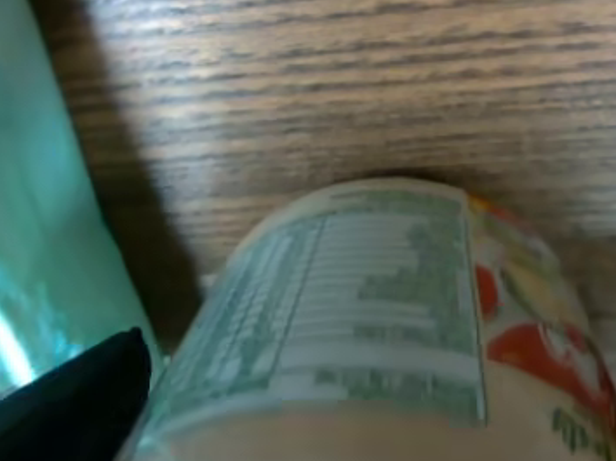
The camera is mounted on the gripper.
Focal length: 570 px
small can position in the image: [378, 314]
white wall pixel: not found
